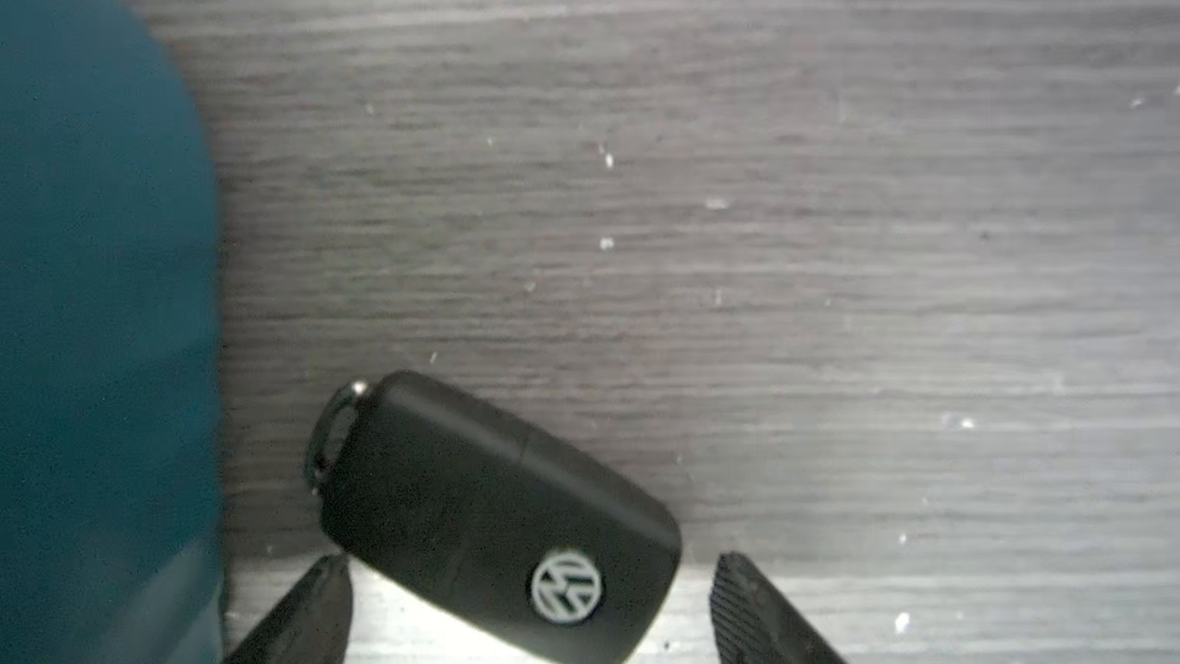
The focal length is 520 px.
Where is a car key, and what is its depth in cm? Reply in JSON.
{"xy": [474, 507], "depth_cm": 9.2}
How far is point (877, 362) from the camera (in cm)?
10.0
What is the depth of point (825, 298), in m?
0.099
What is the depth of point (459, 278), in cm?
10.1
